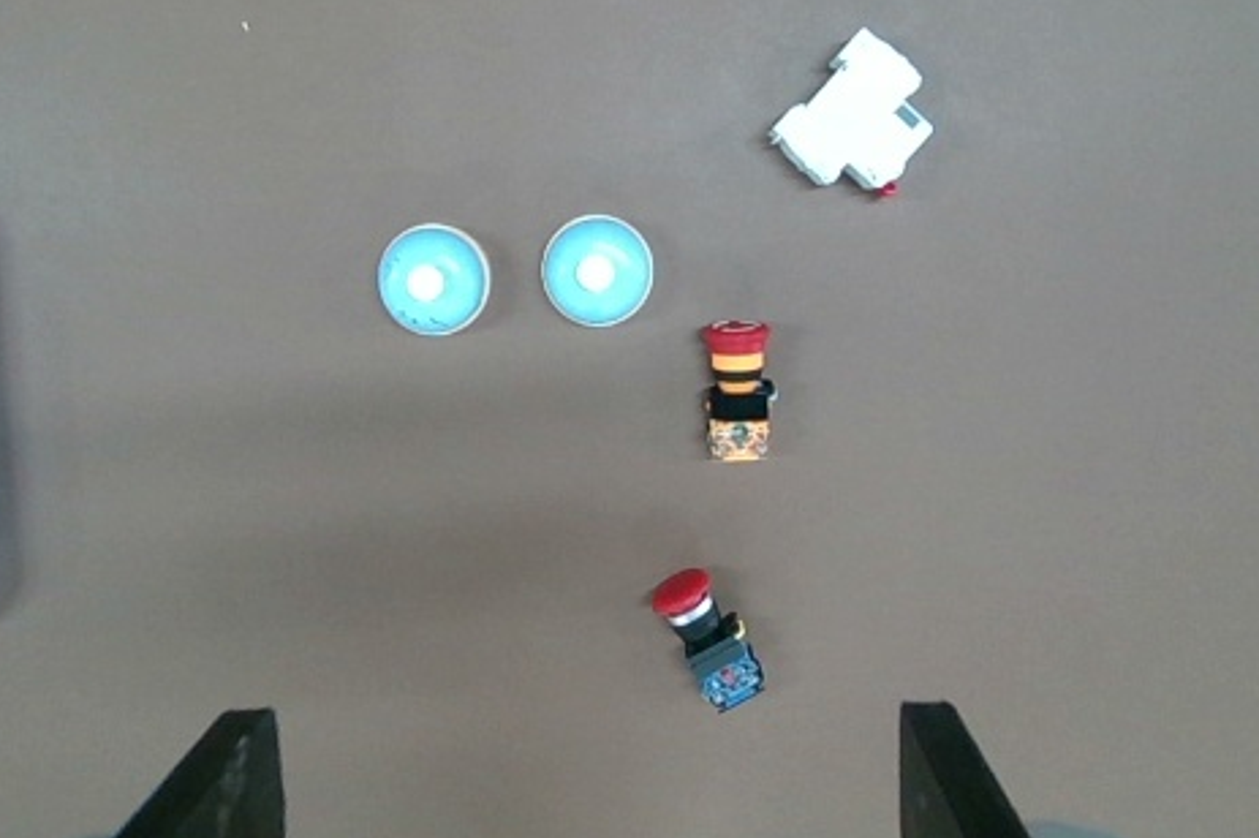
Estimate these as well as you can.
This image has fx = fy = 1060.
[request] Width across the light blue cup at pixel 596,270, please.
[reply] 0.061 meters
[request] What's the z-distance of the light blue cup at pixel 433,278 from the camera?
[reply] 0.576 meters
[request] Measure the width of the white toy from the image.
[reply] 0.080 meters
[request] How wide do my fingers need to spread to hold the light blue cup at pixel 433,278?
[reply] 0.059 meters
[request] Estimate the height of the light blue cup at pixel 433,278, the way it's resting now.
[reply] 0.040 meters
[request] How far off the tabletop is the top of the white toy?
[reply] 0.034 meters
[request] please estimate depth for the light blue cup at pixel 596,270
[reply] 0.580 meters
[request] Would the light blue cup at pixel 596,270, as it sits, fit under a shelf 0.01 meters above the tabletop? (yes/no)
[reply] no
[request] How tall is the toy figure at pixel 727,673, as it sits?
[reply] 0.031 meters
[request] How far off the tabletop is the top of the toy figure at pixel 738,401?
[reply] 0.030 meters
